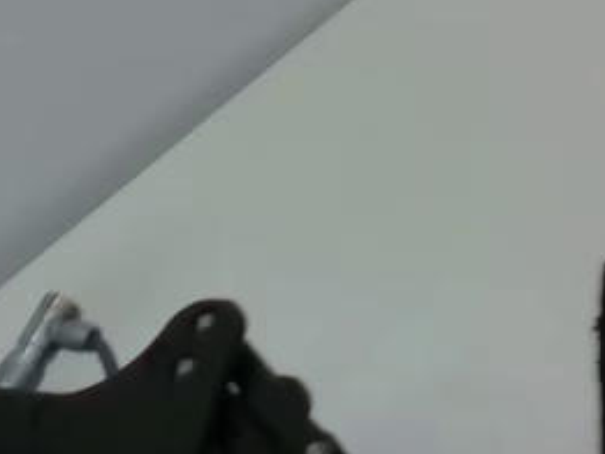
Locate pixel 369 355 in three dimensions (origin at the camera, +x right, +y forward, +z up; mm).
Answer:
(26, 551, -50)

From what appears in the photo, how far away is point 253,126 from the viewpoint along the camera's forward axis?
2.328ft

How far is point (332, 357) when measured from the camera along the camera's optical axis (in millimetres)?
561

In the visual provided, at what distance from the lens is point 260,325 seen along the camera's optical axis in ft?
1.957

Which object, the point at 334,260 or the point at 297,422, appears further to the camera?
the point at 334,260

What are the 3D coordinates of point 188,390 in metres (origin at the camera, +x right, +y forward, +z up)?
(-0.019, 0.231, -0.027)

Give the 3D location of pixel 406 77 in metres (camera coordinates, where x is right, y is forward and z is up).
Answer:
(0.050, 0.677, 0.072)

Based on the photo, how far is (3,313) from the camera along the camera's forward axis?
0.703m

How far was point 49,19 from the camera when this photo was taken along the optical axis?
0.709m

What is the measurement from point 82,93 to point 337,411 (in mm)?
272

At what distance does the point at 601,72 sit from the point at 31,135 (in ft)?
0.974

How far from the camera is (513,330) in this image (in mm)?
525

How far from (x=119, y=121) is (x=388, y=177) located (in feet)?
0.616

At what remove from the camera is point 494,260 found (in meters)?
0.555

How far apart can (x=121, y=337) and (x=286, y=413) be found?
42.1 centimetres

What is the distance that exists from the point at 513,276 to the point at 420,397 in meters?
0.061

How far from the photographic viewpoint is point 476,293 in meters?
0.547

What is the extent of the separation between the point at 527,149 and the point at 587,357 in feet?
0.407

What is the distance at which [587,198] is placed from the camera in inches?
21.85
